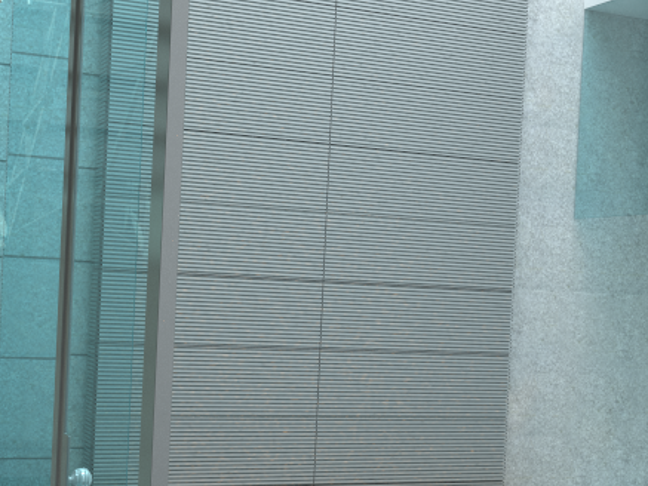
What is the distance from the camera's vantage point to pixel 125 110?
243 cm

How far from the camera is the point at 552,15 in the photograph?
667 centimetres

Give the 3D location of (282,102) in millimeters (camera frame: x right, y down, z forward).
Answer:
(-180, -621, 5942)

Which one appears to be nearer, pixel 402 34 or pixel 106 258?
pixel 106 258

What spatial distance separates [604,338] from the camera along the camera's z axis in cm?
676

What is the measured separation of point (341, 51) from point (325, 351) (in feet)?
4.49

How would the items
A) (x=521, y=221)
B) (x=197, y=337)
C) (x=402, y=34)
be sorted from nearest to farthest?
(x=197, y=337)
(x=402, y=34)
(x=521, y=221)

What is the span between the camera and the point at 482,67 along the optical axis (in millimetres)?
6313

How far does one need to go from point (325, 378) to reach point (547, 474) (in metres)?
1.43

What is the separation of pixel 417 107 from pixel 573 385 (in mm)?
1690

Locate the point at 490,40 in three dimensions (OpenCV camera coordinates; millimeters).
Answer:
(799, -968, 6330)

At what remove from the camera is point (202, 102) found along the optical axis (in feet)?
19.1

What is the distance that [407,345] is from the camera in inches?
242

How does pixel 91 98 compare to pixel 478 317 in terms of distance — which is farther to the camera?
pixel 478 317

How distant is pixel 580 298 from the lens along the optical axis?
22.0 feet

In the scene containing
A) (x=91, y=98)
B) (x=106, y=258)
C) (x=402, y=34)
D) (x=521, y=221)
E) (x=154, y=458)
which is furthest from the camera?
(x=521, y=221)

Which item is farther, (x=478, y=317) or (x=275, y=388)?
(x=478, y=317)

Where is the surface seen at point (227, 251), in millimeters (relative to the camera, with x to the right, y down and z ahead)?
(-419, 39, 5825)

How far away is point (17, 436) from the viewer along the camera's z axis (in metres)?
3.42

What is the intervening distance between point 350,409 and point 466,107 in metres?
1.54

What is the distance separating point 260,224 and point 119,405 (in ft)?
11.6

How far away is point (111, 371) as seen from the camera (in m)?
2.43

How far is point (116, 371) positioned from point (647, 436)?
4.99 m
